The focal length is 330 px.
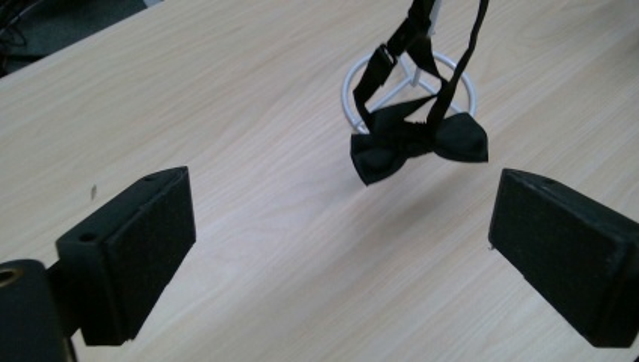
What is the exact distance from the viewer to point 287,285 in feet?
0.889

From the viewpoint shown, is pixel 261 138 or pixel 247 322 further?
pixel 261 138

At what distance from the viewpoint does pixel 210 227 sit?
29.7 cm

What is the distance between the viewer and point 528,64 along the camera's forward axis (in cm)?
36.0

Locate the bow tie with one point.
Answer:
(418, 142)

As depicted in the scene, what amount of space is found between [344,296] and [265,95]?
0.223 m

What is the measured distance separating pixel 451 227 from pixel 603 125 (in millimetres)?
195

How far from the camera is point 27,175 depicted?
330mm

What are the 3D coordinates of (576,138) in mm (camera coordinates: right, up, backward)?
(251, 42, -318)

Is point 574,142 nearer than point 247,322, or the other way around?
point 247,322

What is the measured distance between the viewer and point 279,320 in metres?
0.260

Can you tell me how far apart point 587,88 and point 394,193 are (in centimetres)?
24.3

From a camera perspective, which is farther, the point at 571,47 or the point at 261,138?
the point at 571,47

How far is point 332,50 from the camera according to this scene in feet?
1.256

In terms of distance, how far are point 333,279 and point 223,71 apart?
0.263m

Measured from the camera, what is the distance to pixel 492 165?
1.016 ft

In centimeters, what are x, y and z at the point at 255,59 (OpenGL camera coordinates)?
(-7.5, 14.3, -38.3)

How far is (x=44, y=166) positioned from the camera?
0.333 meters
